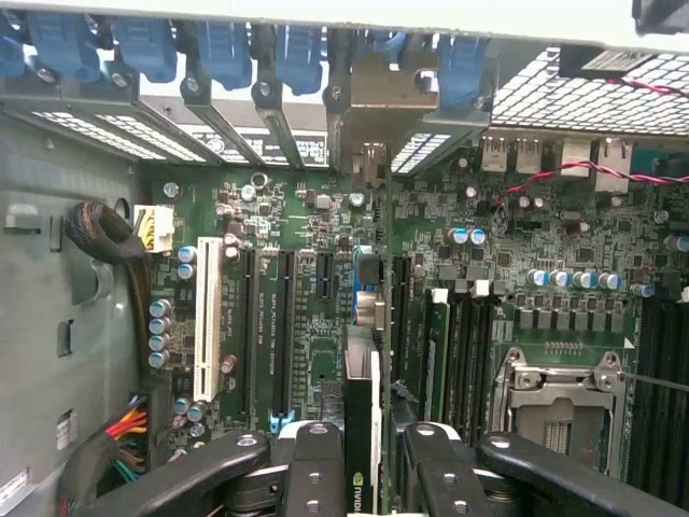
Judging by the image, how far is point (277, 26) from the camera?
0.331ft

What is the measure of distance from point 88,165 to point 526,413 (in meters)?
0.253

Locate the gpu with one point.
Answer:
(361, 414)

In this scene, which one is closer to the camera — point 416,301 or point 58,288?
point 58,288

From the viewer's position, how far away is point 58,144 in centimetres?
16.0

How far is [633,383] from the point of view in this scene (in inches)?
9.46

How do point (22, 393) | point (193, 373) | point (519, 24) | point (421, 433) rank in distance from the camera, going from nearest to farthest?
point (519, 24)
point (421, 433)
point (22, 393)
point (193, 373)

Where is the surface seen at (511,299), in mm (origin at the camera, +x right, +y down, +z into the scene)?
(94, 20, 235)

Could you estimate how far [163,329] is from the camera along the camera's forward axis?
0.734ft

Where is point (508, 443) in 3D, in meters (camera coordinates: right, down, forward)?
(0.039, 0.042, 0.099)

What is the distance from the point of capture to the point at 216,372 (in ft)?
0.750

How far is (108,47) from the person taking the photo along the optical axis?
0.373ft

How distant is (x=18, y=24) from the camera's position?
0.107 m

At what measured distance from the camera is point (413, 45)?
112mm

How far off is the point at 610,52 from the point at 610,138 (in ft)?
0.438

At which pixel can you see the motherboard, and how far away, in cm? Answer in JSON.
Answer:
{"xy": [313, 312], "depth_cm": 23.3}

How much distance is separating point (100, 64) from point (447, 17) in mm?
94

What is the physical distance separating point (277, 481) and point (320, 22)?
9.5cm
